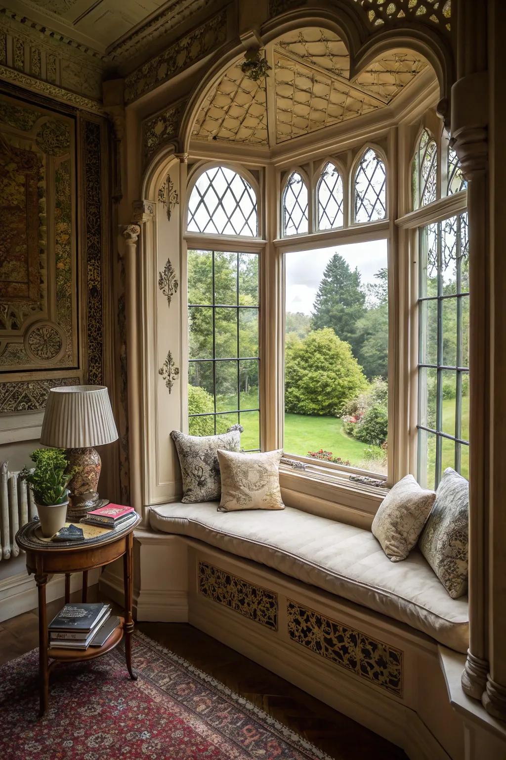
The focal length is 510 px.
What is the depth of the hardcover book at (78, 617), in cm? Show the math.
Endpoints: (48, 630), (109, 605)
Physical size ≈ 33.3 cm
Apparent size = √((109 - 48)² + (630 - 605)²) = 66 px
Depth = focal length · physical size / apparent size = 510 · 33.3 / 66 = 257.3 cm
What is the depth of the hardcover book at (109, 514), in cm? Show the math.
Endpoints: (83, 520), (135, 511)
Physical size ≈ 27.8 cm
Apparent size = √((135 - 83)² + (520 - 511)²) = 53 px
Depth = focal length · physical size / apparent size = 510 · 27.8 / 53 = 267.5 cm
